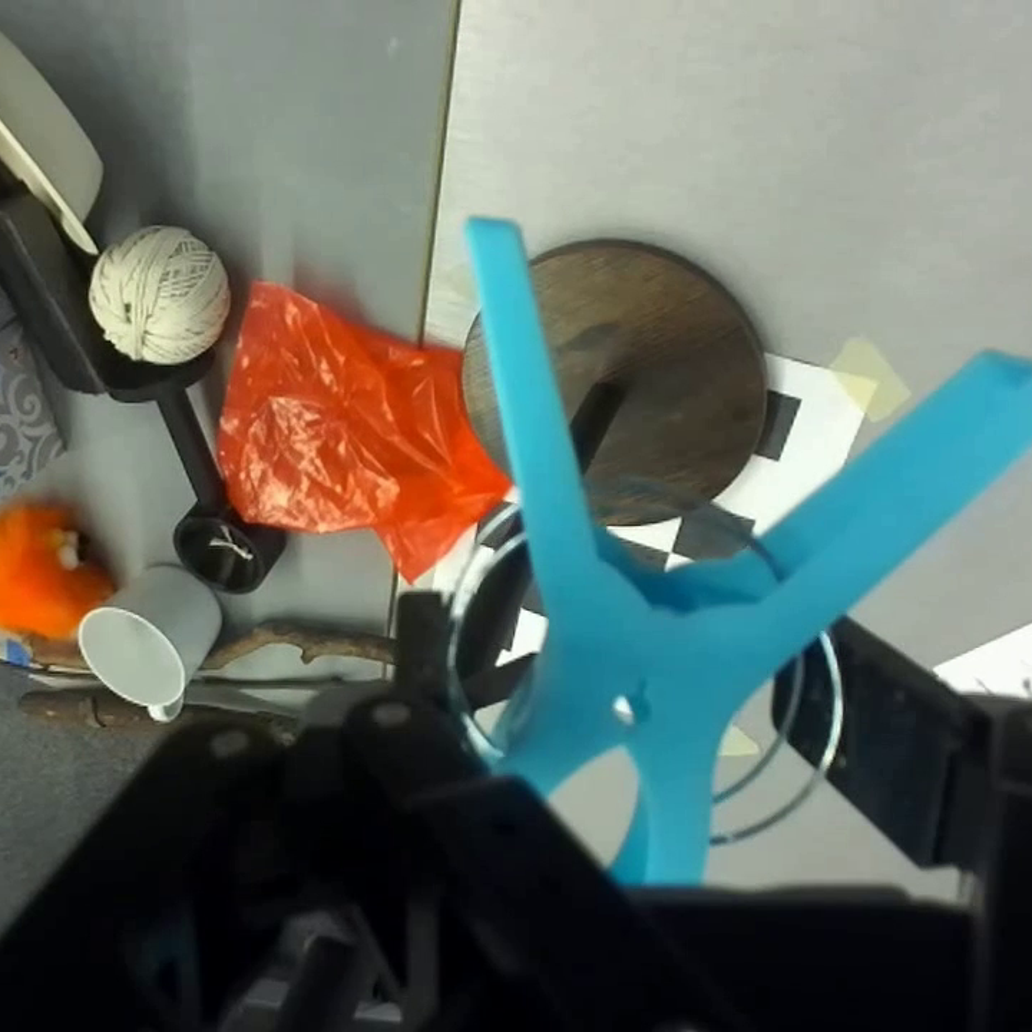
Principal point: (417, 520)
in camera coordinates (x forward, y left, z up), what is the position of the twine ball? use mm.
(605, 147, 127)

